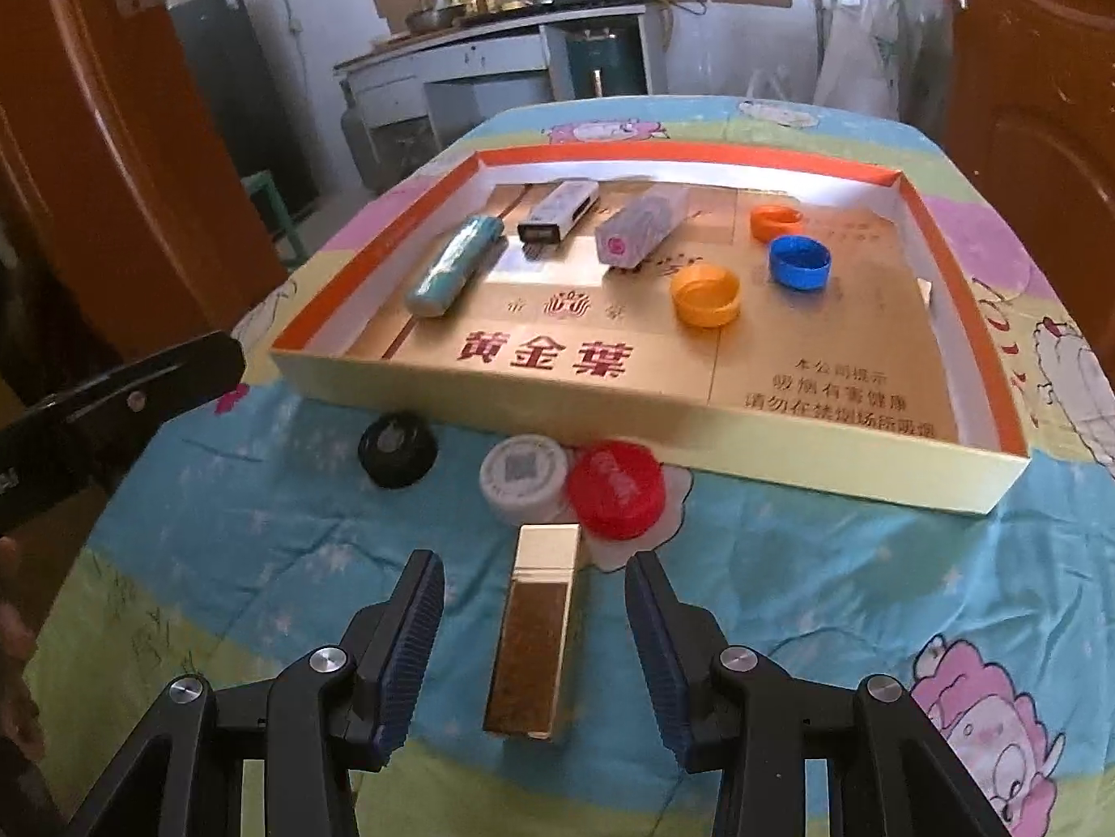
Which horizontal direction in the camera image points from the white cap at pixel 524,476 toward the blue cap at pixel 801,262: right or left?
Answer:
right
Treating the image as a 2D array with row 0 at the bottom, is the red cap at pixel 617,488 in a higher-numbered row than the white lighter at pixel 560,209?
Answer:
no
After rotating this photo by 180 degrees, is the black cap at pixel 396,448 to the right or left of the red cap at pixel 617,488?
Answer:
right
If this scene were split into depth-ordered layers for compositing, would the layer for the white cap at pixel 524,476 sit below the layer for the teal lighter at pixel 455,266?
Answer:
no
Cutting a taut straight cable from the camera to each object, which object, the gold lighter at pixel 534,645 or the blue cap at pixel 801,262, gets the longer cable?
Answer:
the blue cap
Would shifting the blue cap at pixel 801,262 a little to the left in the picture bring it closer to the teal lighter at pixel 455,266 there?
Answer:
yes
